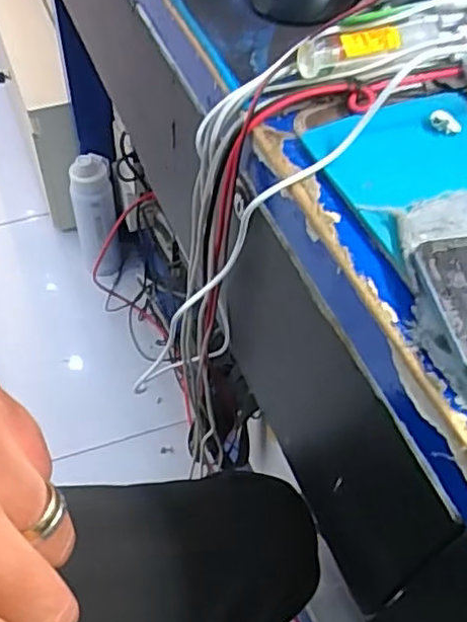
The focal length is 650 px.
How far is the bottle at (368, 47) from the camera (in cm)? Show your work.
Opposite edges: (296, 62), (440, 36)
Real size ≈ 8.7 cm
Apparent size = √((440 − 296)² + (62 − 36)²) = 146 px
Depth = focal length × real size / apparent size = 650 × 8.7 / 146 = 38.7 cm
